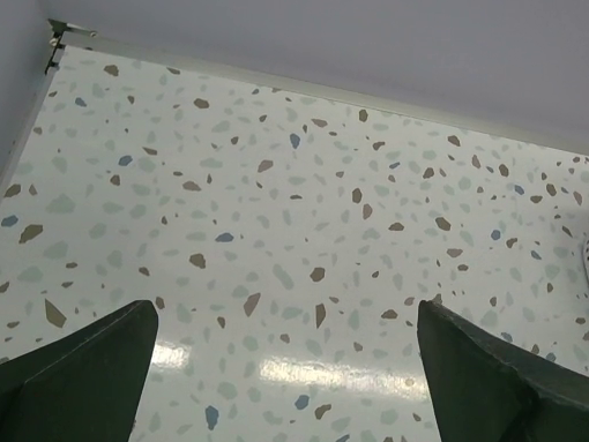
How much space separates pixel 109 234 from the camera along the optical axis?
48.1 cm

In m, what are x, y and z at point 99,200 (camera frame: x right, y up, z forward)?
(-0.211, 0.022, 0.495)

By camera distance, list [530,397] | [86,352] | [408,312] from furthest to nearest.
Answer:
[408,312] → [86,352] → [530,397]

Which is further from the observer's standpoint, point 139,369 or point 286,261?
point 286,261

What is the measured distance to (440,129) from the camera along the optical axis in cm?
60.6

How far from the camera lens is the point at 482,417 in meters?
0.093

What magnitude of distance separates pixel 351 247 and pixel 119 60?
14.47 inches

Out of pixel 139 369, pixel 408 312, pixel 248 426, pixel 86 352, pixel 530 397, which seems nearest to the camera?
pixel 530 397

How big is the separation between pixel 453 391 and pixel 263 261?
39.2 centimetres

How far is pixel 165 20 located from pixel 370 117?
0.916ft

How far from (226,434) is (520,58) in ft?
1.736

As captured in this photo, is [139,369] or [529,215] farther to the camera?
[529,215]

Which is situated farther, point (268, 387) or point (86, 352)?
point (268, 387)

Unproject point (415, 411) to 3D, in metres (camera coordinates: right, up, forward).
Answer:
(0.126, -0.198, 0.457)

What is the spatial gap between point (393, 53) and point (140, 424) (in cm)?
49.1

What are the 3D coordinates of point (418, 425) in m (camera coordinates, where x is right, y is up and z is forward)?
(0.128, -0.211, 0.452)

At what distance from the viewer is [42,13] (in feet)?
1.867

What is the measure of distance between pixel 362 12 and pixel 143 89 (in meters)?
0.274

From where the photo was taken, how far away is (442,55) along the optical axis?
1.772ft

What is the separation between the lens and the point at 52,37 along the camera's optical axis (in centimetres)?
58.9

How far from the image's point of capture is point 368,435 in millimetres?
441

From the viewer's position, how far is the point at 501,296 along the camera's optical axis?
523mm

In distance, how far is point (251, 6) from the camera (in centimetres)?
51.7
